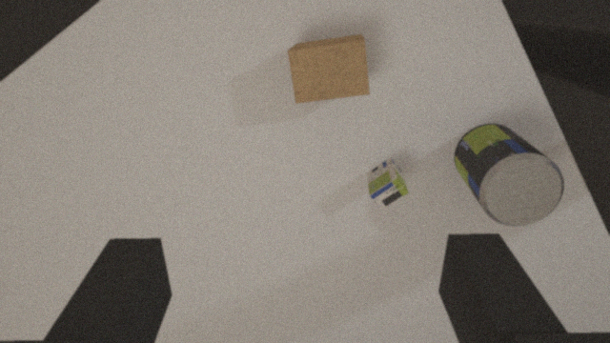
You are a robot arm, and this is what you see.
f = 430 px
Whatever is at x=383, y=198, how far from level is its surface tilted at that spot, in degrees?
0°
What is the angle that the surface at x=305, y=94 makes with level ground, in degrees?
0°
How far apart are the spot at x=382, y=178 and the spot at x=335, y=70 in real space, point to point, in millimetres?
136 millimeters
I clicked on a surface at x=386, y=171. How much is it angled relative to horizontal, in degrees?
90°
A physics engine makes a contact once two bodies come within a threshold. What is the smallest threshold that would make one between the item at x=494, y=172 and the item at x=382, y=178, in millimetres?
60 millimeters
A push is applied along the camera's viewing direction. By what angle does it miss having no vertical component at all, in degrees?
68°
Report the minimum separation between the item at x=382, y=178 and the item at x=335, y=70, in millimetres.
94 millimeters
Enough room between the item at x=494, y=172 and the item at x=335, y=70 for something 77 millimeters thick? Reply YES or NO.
YES
